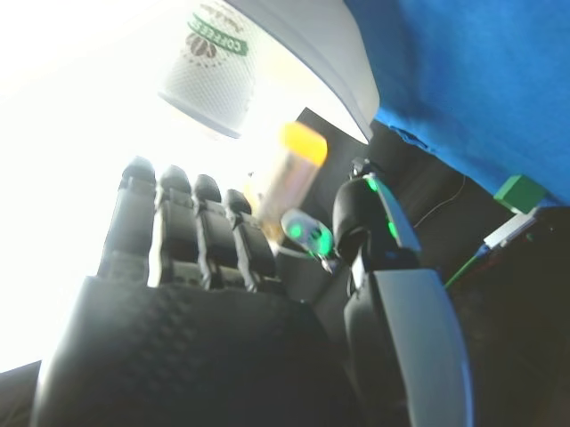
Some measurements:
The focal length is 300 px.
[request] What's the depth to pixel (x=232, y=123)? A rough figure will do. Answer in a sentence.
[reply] Its depth is about 0.23 m.
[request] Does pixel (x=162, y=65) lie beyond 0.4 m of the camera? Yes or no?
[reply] no
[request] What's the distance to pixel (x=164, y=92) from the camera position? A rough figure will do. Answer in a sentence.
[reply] It's about 0.21 m away.
